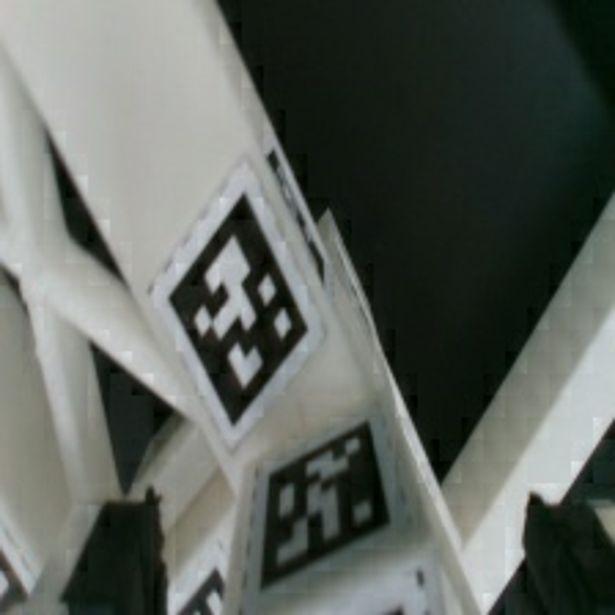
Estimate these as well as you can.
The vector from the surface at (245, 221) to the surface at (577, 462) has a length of 5.9 inches.
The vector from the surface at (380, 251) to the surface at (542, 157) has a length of 2.8 inches.
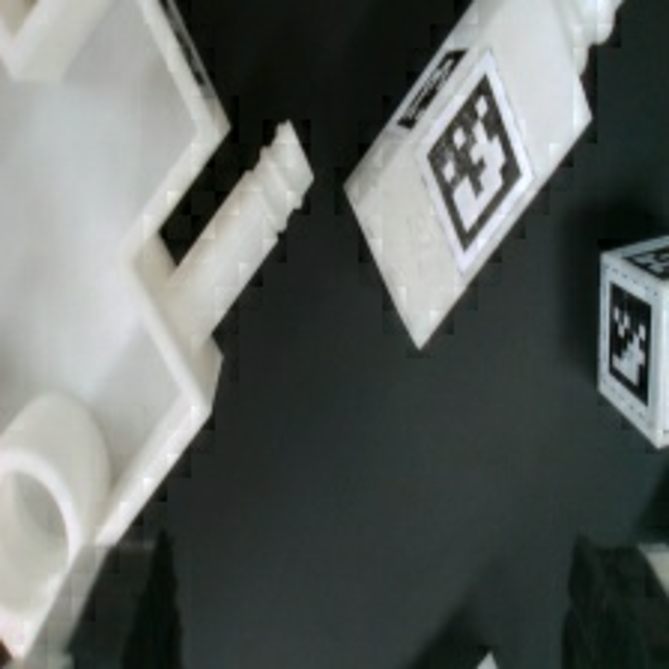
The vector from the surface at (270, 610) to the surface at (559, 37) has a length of 5.7 inches.
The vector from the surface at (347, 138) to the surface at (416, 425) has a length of 2.5 inches.
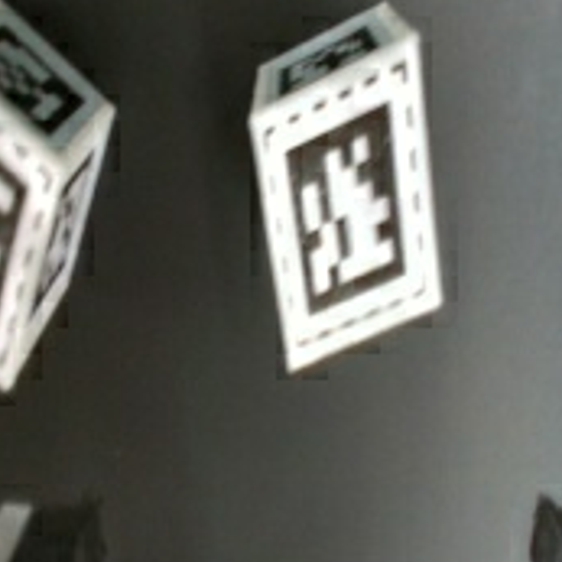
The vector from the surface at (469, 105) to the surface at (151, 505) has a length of 4.2 inches.
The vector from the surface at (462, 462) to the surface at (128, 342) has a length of 3.7 inches.
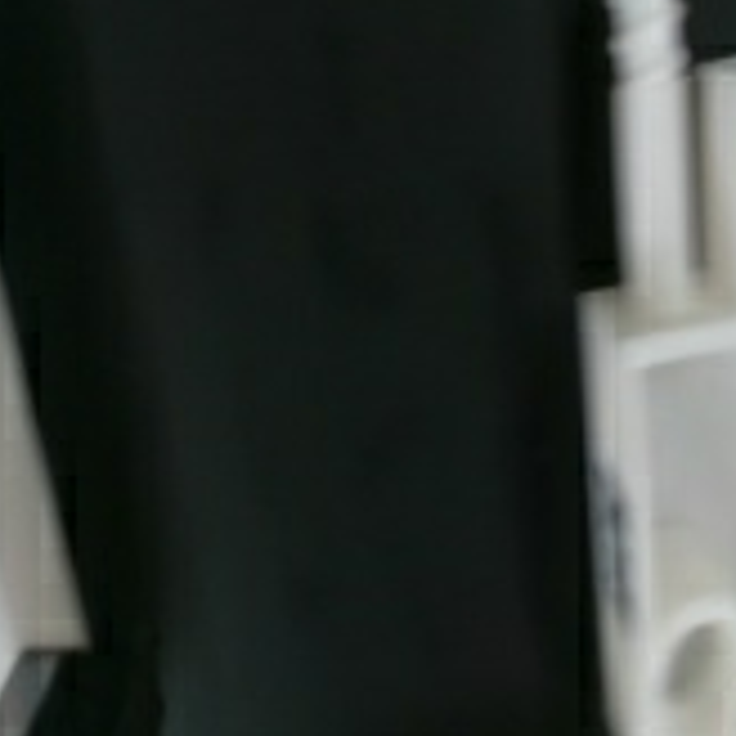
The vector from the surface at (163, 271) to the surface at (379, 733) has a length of 3.8 inches.
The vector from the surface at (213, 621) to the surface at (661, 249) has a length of 5.4 inches.
